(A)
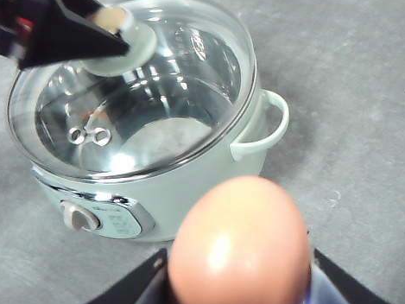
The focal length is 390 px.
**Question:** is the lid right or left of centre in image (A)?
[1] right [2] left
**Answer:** 2

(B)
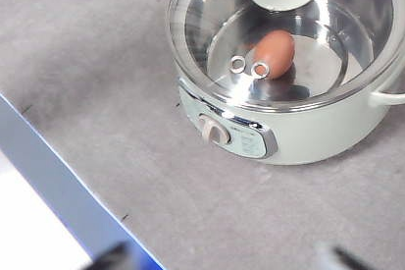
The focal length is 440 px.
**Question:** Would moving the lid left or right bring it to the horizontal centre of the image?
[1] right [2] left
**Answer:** 2

